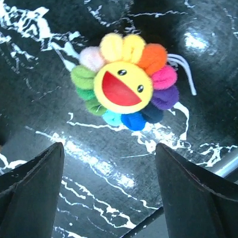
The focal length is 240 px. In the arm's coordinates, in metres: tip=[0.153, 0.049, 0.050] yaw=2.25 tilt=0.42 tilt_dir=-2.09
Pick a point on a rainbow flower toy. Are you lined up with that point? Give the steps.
Rainbow flower toy: at (125, 83)
Going straight down, the gripper lands at: (117, 123)
Error right in the picture ≈ 0.008 m
Error up in the picture ≈ 0.036 m
Picture right, in the arm's axes = (cos(yaw), sin(yaw)) = (cos(2.25), sin(2.25)) = (-0.628, 0.778)
Picture up, in the arm's axes = (-sin(yaw), cos(yaw)) = (-0.778, -0.628)
Move = error right × picture right + error up × picture up = 0.008 × (-0.628, 0.778) + 0.036 × (-0.778, -0.628) = (-0.033, -0.016) m
Target = tip + move = (0.153, 0.049) + (-0.033, -0.016) = (0.120, 0.033) m
Distance to move = √((-0.033)² + (-0.016)²) = 0.037 m
Lined up (within 0.02 m)? 0.037 ≥ 0.02, so no
